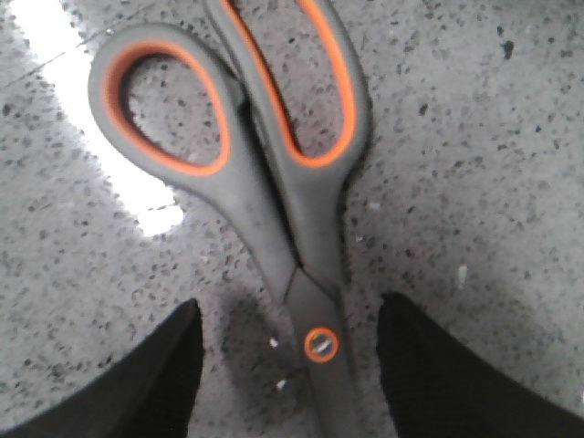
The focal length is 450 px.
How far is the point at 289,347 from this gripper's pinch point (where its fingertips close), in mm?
33

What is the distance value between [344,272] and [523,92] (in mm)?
83

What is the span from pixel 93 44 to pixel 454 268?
0.439 ft

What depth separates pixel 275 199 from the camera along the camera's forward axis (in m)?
0.136

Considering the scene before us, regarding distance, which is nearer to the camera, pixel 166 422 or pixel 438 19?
pixel 166 422

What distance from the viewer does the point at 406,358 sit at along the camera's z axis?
94 millimetres

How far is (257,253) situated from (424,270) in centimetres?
5.6

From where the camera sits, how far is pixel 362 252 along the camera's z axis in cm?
14.7

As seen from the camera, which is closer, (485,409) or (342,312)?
(485,409)

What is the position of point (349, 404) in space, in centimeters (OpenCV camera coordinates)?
(1.7, 6.2, 14.3)

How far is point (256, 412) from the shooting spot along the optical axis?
0.148m

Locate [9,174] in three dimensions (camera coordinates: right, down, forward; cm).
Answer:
(-8.7, -1.1, 13.7)

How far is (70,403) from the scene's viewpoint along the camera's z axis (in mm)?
71

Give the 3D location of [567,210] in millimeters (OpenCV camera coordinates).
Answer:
(91, 0, 151)

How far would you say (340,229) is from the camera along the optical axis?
145 millimetres

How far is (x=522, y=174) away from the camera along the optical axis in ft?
0.489

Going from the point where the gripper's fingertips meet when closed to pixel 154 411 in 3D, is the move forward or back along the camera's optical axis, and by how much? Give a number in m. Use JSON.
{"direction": "back", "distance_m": 0.042}

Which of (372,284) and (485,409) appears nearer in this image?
(485,409)

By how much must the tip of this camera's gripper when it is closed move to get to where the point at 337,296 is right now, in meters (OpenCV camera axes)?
(0.012, -0.005, 0.023)

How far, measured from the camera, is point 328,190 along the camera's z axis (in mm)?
134

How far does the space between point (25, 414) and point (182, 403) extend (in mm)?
83

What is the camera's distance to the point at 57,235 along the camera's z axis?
139mm

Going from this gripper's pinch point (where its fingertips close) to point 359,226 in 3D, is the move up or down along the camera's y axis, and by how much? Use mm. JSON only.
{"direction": "up", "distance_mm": 26}

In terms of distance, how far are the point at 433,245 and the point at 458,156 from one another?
0.100 feet

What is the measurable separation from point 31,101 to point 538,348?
7.16 inches
